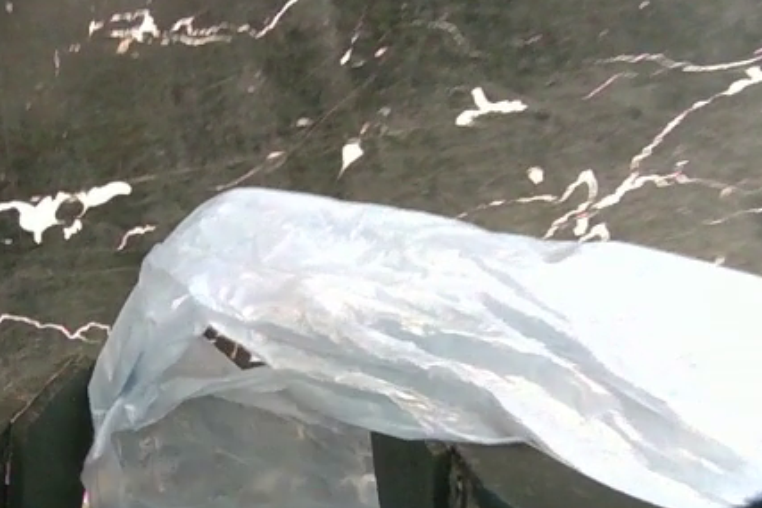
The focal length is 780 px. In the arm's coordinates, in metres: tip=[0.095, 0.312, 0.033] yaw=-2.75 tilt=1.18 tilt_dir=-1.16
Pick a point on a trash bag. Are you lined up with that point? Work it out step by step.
Trash bag: at (332, 327)
Spot straight below the gripper: (228, 373)
Offset right in the picture ≈ 0.019 m
Offset up in the picture ≈ 0.005 m
Picture right, in the arm's axes = (cos(yaw), sin(yaw)) = (cos(-2.75), sin(-2.75)) = (-0.924, -0.382)
Picture up, in the arm's axes = (-sin(yaw), cos(yaw)) = (0.382, -0.924)
Move = offset right · picture right + offset up · picture up = 0.019 · (-0.924, -0.382) + 0.005 · (0.382, -0.924) = (-0.016, -0.012) m
New position = tip + move = (0.095, 0.312) + (-0.016, -0.012) = (0.079, 0.300) m
Length of the move = √((-0.016)² + (-0.012)²) = 0.02000 m
Lined up (within 0.02 m)? 0.02000 ≥ 0.02, so no
